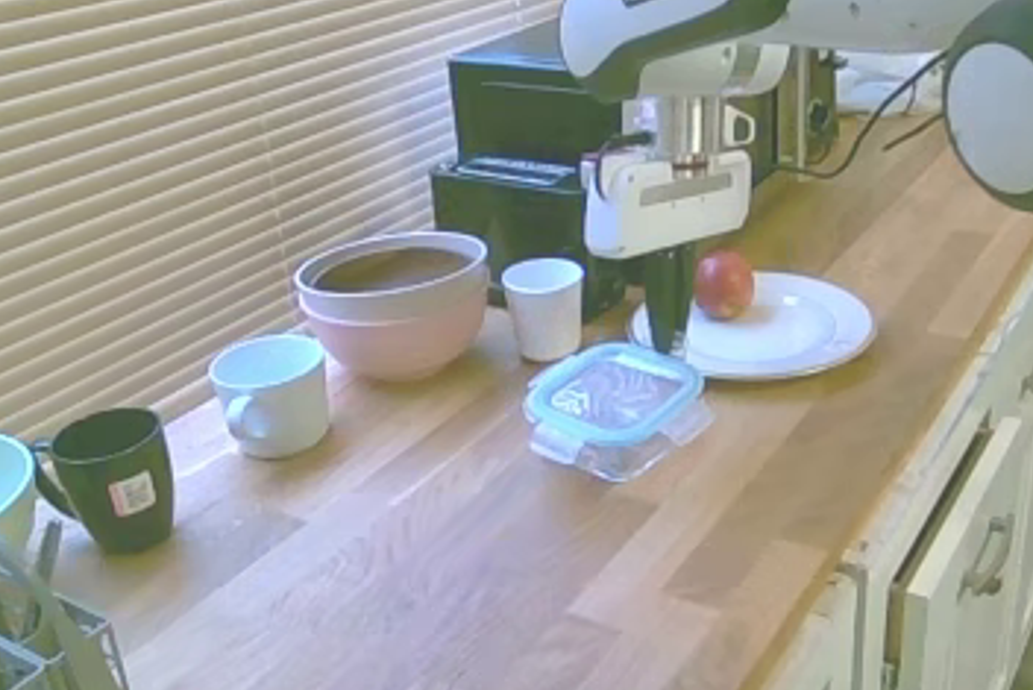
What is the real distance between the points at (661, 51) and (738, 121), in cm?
24.7
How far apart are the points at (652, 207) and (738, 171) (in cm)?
12.4
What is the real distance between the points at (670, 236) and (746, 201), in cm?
11.5
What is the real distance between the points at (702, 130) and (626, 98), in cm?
12.4
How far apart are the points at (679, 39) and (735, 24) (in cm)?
5.4
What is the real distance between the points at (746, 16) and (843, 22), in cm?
5.8
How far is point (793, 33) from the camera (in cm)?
68.6
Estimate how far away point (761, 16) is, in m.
0.679
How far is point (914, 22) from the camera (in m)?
0.636
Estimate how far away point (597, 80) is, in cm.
82.3
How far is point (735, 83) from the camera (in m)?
0.858
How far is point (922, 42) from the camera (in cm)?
65.1
